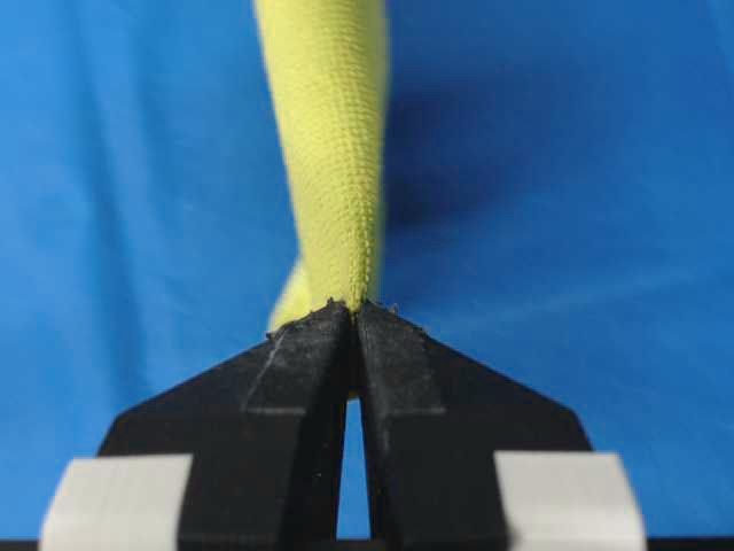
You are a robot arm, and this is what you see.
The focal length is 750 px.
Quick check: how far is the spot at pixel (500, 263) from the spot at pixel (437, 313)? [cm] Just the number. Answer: 3.4
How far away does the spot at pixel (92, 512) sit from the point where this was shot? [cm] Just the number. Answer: 6.5
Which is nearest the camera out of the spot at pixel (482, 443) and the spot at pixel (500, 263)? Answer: spot at pixel (482, 443)
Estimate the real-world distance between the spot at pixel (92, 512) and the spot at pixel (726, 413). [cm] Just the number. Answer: 28.8
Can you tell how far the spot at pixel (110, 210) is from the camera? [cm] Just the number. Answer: 32.1
